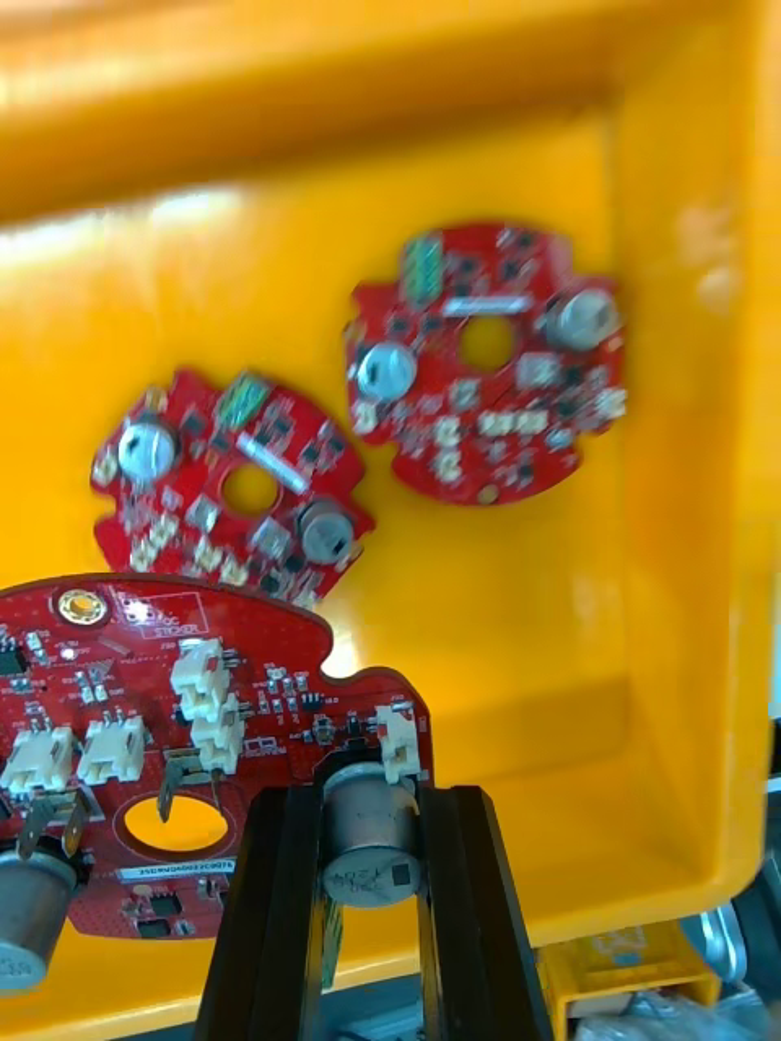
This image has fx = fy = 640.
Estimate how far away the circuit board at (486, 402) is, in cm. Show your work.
True span ≈ 8.9 cm
Endpoints: (479, 225), (491, 504)
Apparent span = √((491 − 479)² + (504 − 225)²) = 279 px
Distance from the camera = focal length × true span / apparent span = 640 × 8.9 / 279 = 20.4 cm
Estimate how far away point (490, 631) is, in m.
0.258
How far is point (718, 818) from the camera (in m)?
0.227
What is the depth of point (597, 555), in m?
0.249
